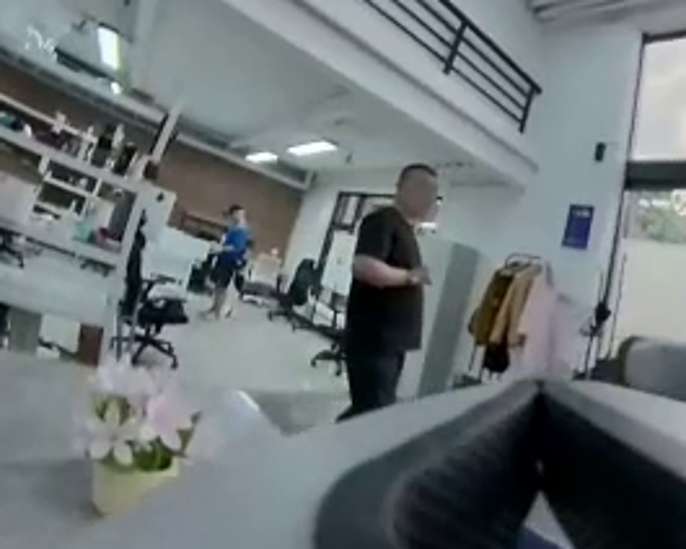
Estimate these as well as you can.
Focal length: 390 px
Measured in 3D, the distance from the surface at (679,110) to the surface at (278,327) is 642.6 cm.
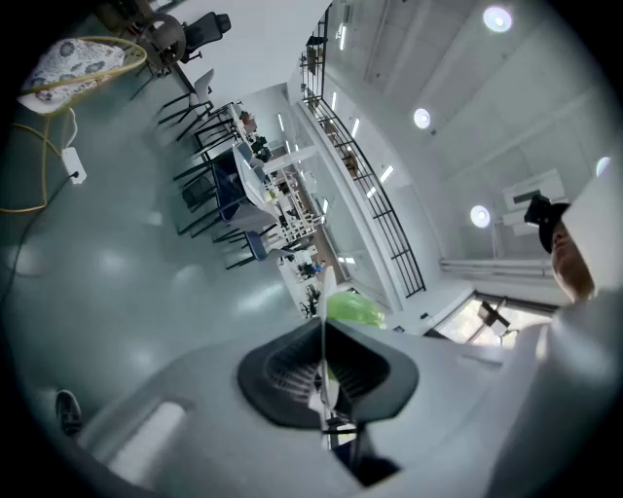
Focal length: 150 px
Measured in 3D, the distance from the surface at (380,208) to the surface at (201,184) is 439.7 cm.
